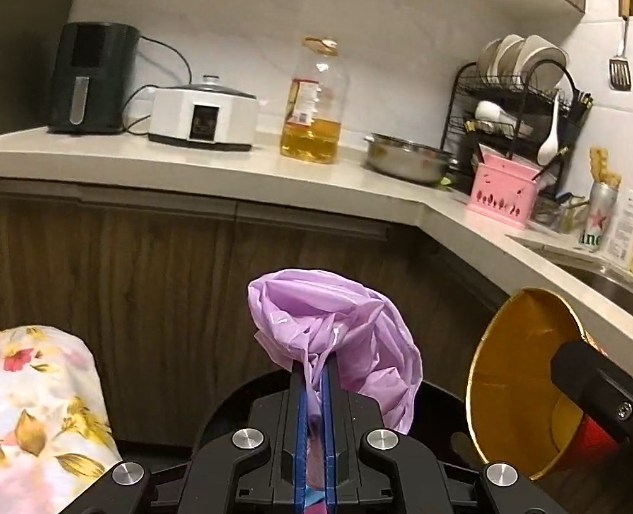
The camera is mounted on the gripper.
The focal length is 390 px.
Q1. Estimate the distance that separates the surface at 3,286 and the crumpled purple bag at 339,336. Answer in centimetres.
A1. 81.3 cm

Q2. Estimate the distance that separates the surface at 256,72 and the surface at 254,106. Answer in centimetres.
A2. 27.8 cm

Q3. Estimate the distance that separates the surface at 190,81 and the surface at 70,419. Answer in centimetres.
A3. 100.4 cm

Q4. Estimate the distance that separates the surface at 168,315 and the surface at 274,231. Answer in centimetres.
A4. 26.6 cm

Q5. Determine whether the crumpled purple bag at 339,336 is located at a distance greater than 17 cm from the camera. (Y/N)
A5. N

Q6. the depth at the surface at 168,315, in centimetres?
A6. 70.6 cm

